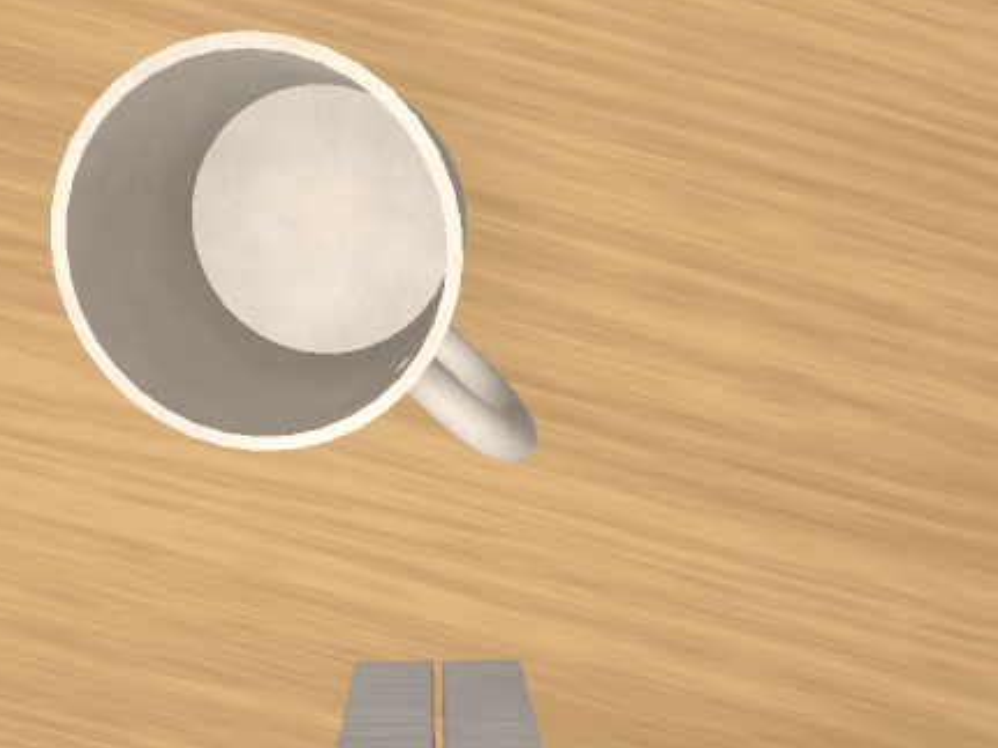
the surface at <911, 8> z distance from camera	24.8 cm
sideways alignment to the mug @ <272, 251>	left: 4.6 cm
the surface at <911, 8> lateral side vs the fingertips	right
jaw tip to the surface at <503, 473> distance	18.5 cm
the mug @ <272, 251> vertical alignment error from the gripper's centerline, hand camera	up: 3.2 cm
